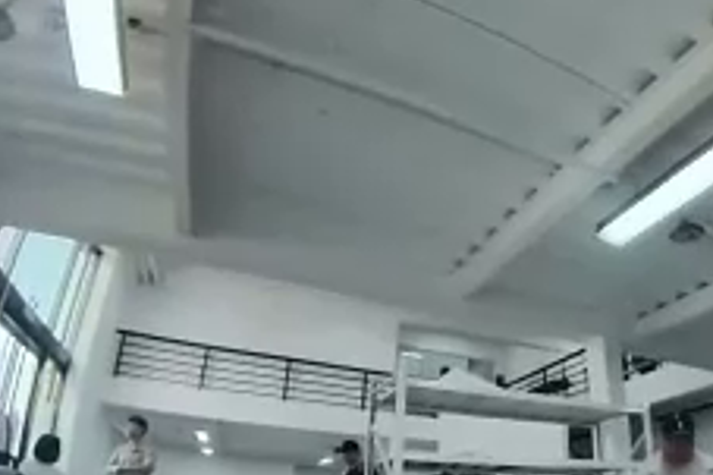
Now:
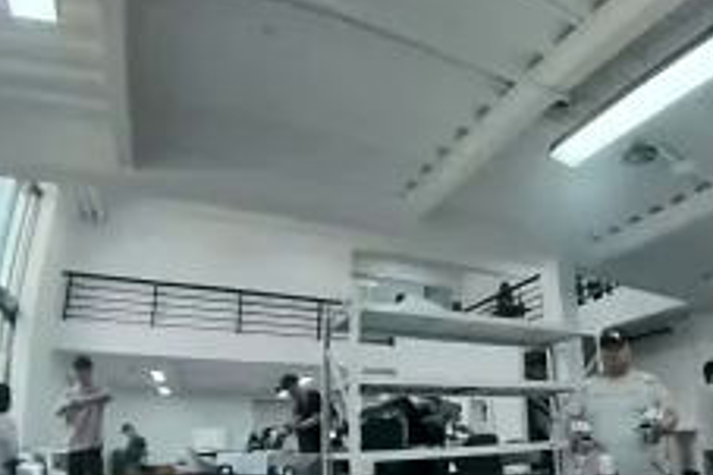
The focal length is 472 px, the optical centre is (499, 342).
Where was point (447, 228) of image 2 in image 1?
[494, 304]
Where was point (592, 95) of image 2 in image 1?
[638, 176]
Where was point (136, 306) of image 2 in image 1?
[187, 368]
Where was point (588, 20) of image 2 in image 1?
[634, 103]
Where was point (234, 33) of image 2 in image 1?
[292, 114]
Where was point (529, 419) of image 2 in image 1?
out of view
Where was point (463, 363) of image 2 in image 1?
[507, 440]
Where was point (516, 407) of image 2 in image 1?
out of view
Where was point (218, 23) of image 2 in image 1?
[277, 104]
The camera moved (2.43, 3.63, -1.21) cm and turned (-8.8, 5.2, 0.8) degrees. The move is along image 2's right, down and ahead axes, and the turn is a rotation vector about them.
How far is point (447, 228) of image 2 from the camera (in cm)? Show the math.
In image 1: (494, 304)
Lens distortion: small
Without the rotation = (494, 304) rotated by (8.8, -5.2, -0.8) degrees = (449, 229)
Shift in x = 449 - 447 = 2 px, too small to triangulate
Depth ≈ 375.1 cm
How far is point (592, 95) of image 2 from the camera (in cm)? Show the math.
In image 1: (638, 176)
Lens distortion: too large to triangulate
Depth ≈ 246.4 cm
